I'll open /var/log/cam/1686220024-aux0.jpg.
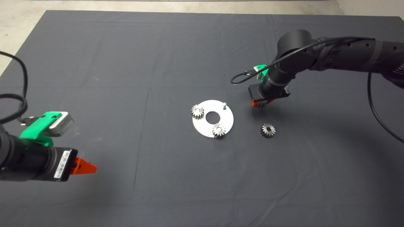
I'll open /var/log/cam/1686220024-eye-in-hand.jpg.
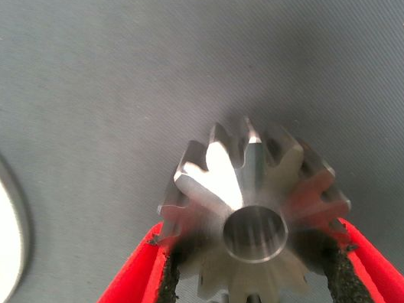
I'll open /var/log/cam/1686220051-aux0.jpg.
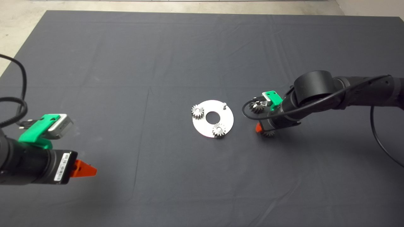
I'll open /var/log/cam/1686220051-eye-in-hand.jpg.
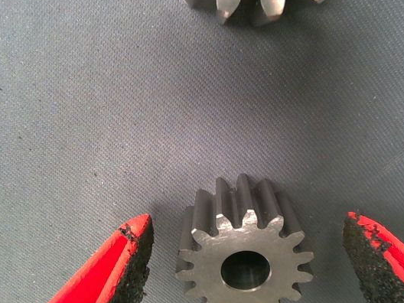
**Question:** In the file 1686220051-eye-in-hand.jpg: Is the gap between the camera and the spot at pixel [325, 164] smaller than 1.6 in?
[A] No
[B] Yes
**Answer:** A

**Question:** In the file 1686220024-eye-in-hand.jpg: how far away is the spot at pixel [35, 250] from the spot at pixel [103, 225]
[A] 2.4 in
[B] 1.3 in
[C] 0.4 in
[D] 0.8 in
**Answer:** B

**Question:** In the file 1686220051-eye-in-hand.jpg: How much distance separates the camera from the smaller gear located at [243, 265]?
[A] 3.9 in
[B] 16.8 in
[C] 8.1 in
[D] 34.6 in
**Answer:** A

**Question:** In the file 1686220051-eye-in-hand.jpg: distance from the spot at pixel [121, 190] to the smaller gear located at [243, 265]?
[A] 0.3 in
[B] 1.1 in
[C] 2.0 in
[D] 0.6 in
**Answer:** C

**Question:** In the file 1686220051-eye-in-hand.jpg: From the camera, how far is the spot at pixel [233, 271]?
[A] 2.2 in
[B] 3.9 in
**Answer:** B

